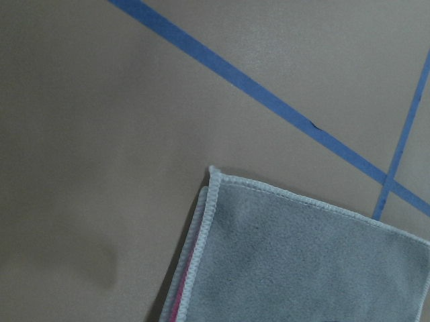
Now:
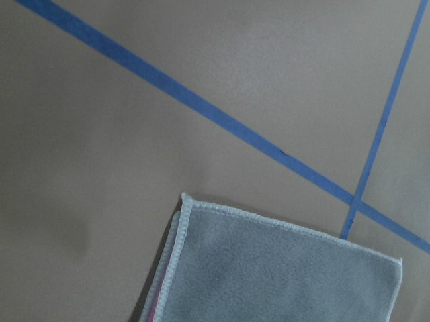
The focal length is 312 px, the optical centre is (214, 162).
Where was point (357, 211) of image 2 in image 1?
[390, 191]
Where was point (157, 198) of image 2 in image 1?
[184, 170]
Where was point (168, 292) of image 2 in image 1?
[196, 272]
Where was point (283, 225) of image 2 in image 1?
[315, 204]
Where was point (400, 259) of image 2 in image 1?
out of view
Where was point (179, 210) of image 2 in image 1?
[206, 184]
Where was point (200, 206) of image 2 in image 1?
[229, 180]
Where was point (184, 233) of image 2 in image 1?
[213, 209]
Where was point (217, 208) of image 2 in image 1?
[247, 183]
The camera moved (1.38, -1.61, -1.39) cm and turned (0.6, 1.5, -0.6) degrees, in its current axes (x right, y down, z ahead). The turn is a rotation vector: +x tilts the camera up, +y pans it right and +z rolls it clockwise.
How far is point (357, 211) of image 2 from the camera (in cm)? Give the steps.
Match in image 1: (390, 191)
Lens distortion: small
Without the rotation = (390, 191) rotated by (-0.6, -1.5, 0.6) degrees = (379, 196)
Parallax in x = 379 − 357 = 22 px
Pixels from centre = 379 − 214 = 165 px
Depth = (focal length × move right − pixels from centre × move ahead) / parallax = (312 × 1.38 − 165 × (-1.39)) / 22 = (430.56 − (-229.35)) / 22 = 659.91 / 22 = 30.0 cm
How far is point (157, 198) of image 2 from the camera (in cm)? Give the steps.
Match in image 1: (184, 170)
Lens distortion: small
Without the rotation = (184, 170) rotated by (-0.6, -1.5, 0.6) degrees = (176, 173)
Parallax in y = 173 − 198 = -25 px
Pixels from centre = 173 − 162 = 11 px
Depth = (focal length × move down − pixels from centre × move ahead) / parallax = (312 × (-1.61) − 11 × (-1.39)) / (-25) = (-502.32 − (-15.29)) / (-25) = -487.03 / (-25) = 19.5 cm
